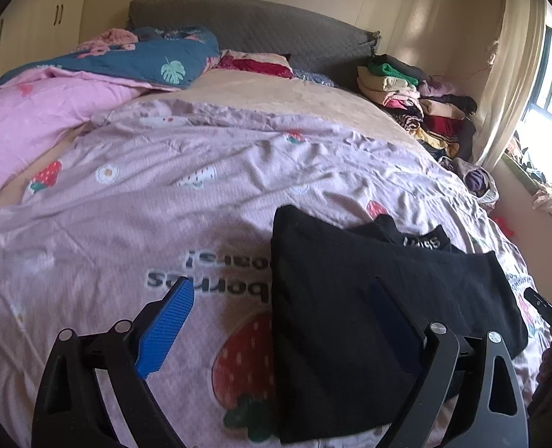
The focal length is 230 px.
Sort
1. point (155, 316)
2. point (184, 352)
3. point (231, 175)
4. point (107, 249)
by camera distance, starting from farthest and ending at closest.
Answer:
point (231, 175) → point (107, 249) → point (184, 352) → point (155, 316)

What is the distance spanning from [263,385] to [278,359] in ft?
0.101

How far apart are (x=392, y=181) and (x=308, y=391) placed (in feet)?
1.512

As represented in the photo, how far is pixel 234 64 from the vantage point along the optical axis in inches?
47.21

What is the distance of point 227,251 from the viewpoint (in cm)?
23.1

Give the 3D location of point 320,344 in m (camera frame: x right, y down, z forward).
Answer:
(0.034, 0.093, 0.157)

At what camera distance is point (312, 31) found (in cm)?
131.7

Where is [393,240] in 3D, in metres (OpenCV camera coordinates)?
(0.159, 0.023, 0.282)

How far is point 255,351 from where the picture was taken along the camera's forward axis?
6.61 inches

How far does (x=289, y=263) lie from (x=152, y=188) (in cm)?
19.5

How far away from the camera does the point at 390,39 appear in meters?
1.456

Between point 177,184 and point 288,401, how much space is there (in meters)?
0.271

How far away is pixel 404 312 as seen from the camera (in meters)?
0.074

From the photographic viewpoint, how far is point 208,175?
307 mm

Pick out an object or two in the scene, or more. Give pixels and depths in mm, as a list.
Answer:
- pink strawberry bedsheet [168,212]: 242 mm
- white-lettered waistband [422,240]: 305 mm
- black garment [355,317]: 184 mm

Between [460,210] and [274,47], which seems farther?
[274,47]

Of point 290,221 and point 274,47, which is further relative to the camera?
point 274,47

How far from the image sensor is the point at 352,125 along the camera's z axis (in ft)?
2.460
